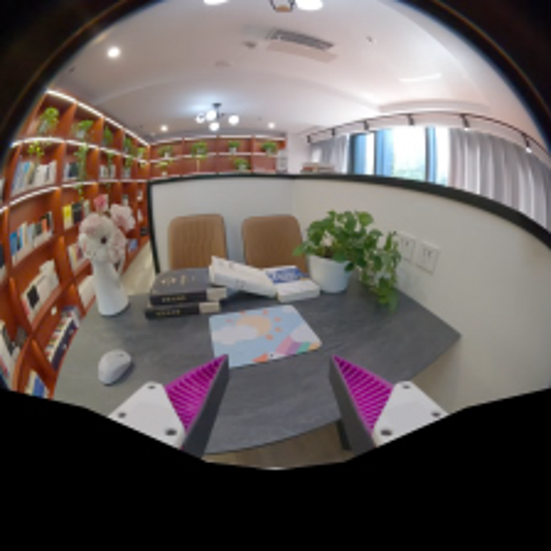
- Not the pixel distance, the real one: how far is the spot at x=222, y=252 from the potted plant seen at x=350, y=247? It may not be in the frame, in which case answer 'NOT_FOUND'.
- 105.7cm
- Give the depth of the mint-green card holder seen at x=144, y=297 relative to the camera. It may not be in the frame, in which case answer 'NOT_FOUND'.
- NOT_FOUND
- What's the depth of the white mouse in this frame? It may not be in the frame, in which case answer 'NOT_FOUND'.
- 33.4cm
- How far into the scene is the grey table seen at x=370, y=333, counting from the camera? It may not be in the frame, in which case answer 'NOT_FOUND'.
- 53.7cm
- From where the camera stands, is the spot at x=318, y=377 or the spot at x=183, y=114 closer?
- the spot at x=318, y=377
